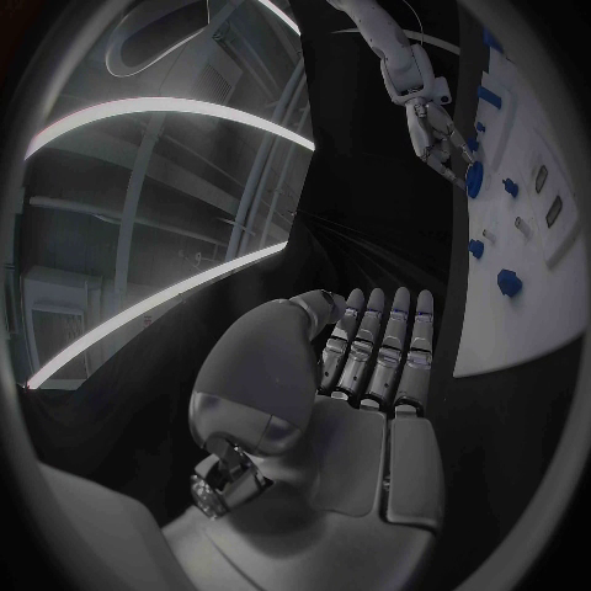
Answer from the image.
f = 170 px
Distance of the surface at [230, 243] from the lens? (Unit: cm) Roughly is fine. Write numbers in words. Two hundred thirty-one centimetres
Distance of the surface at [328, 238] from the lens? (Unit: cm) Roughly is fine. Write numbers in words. One hundred sixteen centimetres
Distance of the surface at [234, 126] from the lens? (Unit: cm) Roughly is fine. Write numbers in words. One hundred seventy-eight centimetres
